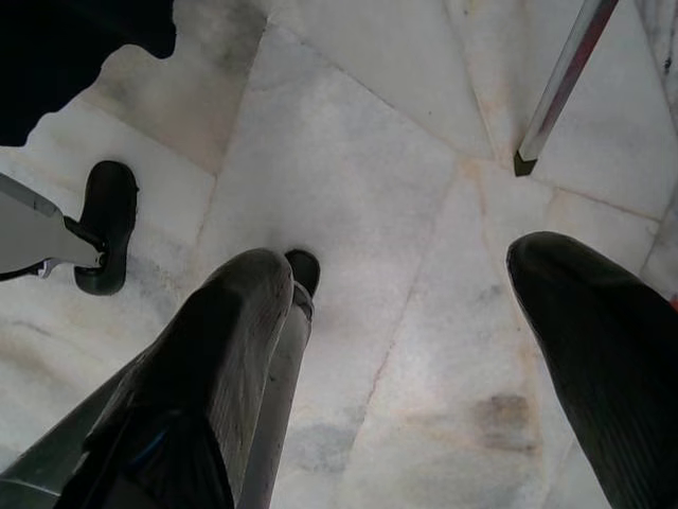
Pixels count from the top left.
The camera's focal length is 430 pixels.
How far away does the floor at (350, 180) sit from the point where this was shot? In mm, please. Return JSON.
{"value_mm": 620}
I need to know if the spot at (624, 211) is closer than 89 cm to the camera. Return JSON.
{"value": true}
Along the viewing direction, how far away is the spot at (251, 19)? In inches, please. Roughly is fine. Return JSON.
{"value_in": 23}
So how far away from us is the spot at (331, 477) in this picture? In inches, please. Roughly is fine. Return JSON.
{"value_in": 27}
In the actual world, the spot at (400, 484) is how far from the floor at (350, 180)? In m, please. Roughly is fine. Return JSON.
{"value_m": 0.49}
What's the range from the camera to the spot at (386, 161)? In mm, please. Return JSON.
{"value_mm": 617}
